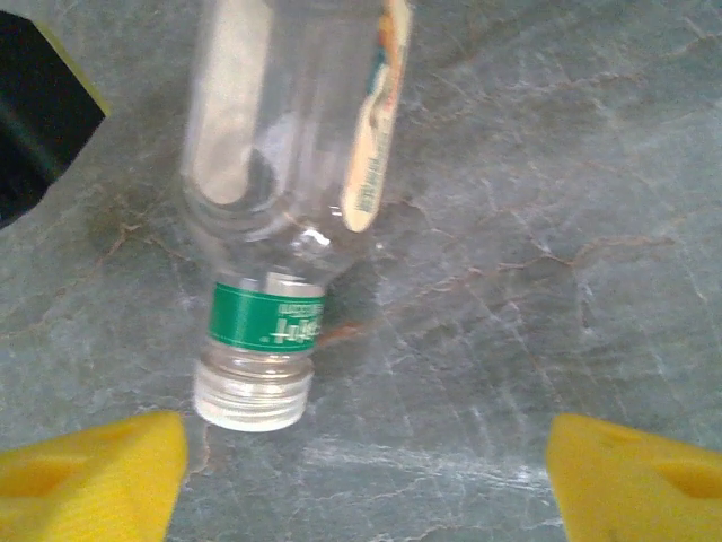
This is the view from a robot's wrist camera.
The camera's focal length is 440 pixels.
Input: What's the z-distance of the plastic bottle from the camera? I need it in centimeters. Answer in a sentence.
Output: Relative to the camera, the plastic bottle sits at a depth of 14.9 centimeters.
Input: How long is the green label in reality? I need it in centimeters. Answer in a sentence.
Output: Measured end to end, the green label is approximately 3.8 centimeters.
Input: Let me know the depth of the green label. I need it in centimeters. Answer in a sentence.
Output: Measured from the camera, the green label is 14.6 centimeters away.
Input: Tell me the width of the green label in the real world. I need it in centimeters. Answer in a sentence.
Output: A gripper closing on the green label needs an opening of about 1.9 centimeters.
